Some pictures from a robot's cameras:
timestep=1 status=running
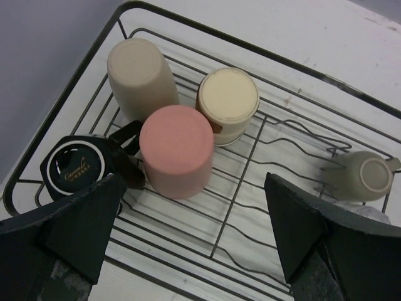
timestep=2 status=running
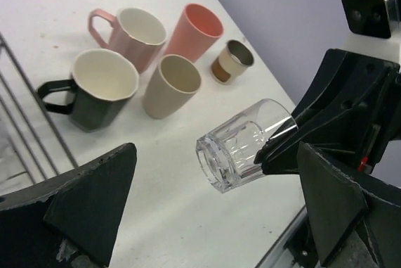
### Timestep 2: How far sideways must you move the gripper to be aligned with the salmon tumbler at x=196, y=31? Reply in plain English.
Close to 4.9cm left.

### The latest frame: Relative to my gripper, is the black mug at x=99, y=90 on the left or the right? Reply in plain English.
Left, that's it.

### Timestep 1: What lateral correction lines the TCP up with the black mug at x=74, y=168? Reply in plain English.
Estimate: 9.9cm left.

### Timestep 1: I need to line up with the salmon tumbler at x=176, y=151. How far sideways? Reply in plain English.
Around 1.3cm left.

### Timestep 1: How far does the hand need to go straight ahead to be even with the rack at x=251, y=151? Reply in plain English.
15.8cm forward.

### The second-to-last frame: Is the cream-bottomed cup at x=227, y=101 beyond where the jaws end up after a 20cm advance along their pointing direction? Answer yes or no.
No

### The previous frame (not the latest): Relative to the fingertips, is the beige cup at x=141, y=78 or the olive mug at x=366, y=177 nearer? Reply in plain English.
That's the beige cup.

